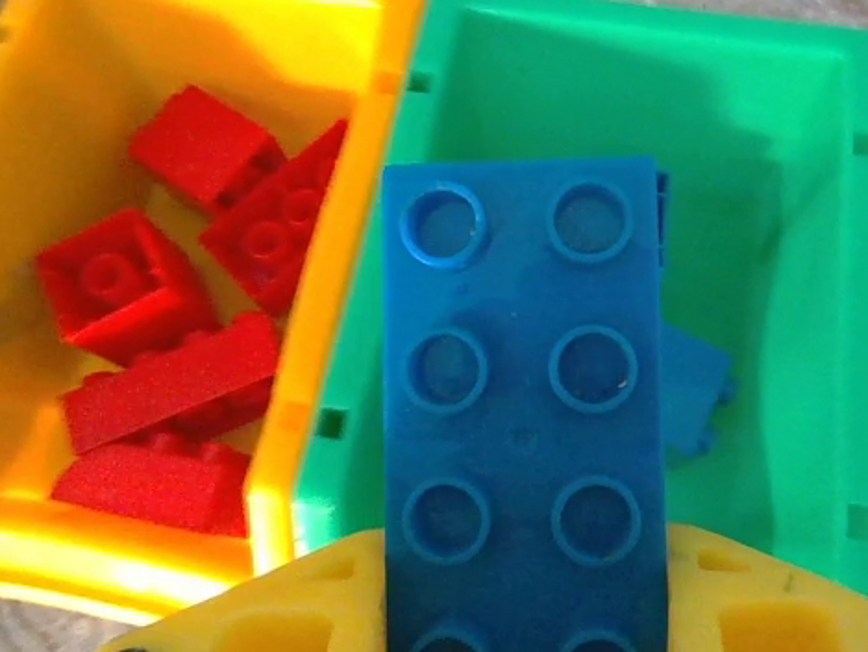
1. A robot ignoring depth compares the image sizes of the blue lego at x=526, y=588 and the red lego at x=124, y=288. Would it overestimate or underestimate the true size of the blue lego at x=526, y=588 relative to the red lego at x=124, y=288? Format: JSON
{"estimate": "overestimate"}
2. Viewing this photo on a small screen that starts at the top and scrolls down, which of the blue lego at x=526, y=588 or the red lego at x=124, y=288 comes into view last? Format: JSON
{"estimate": "the blue lego"}
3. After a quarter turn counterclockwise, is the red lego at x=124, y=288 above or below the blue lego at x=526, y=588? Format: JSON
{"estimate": "below"}
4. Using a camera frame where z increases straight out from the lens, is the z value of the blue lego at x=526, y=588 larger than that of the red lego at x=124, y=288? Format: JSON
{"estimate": "no"}
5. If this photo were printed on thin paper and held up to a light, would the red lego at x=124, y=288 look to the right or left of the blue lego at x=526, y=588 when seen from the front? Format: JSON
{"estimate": "left"}
